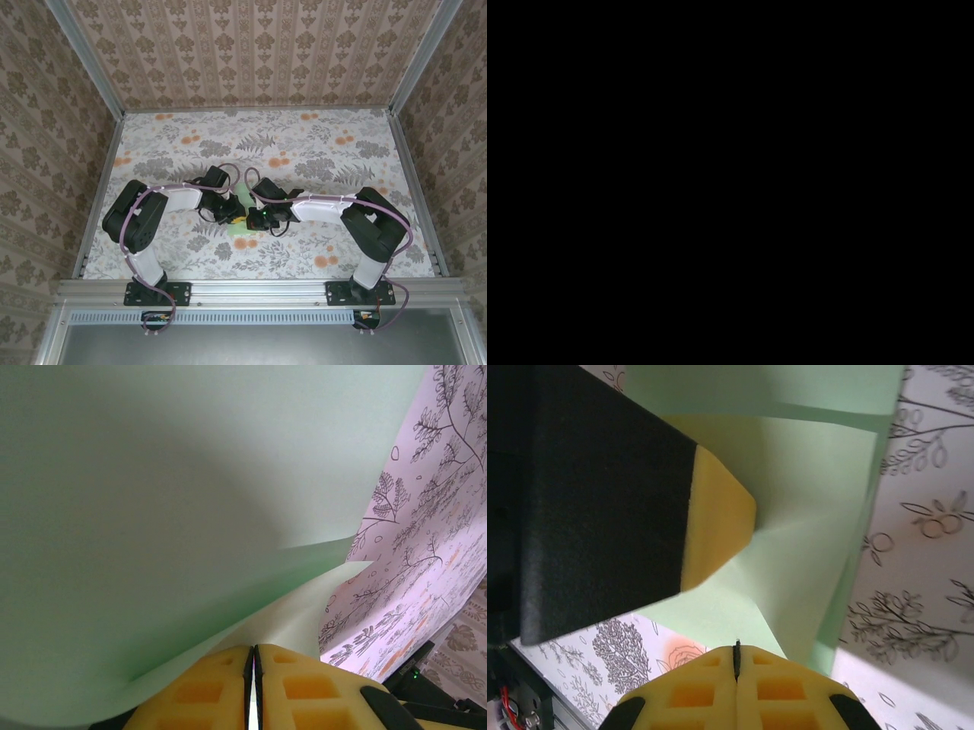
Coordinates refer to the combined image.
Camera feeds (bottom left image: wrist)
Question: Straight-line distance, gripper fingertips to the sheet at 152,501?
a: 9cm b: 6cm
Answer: b

